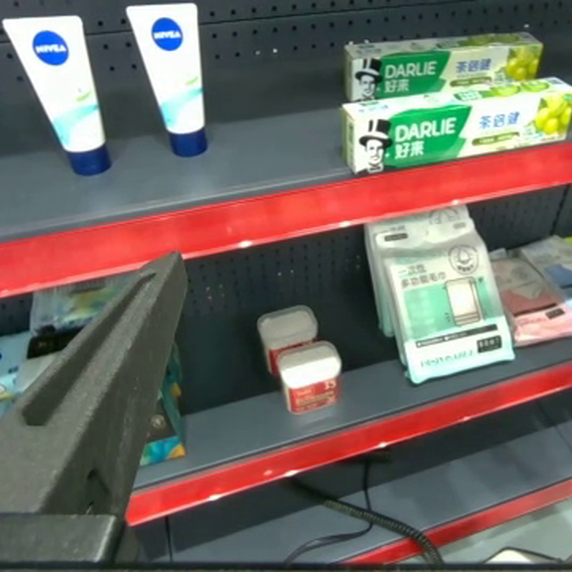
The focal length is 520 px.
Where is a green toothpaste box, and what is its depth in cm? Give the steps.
Location: (404, 132)
Opposite edges: (457, 92), (465, 155)
Apparent size = √((465 − 457)² + (155 − 92)²) = 64 px
True size ≈ 5.6 cm
Distance = focal length × true size ÷ apparent size = 520 × 5.6 ÷ 64 = 45.5 cm
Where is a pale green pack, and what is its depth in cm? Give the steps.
Location: (453, 336)
Opposite edges: (426, 233), (462, 371)
Apparent size = √((462 − 426)² + (371 − 233)²) = 143 px
True size ≈ 22.4 cm
Distance = focal length × true size ÷ apparent size = 520 × 22.4 ÷ 143 = 81.5 cm
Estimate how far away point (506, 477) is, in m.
1.128
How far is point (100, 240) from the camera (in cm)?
42.6
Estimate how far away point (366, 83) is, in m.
0.558
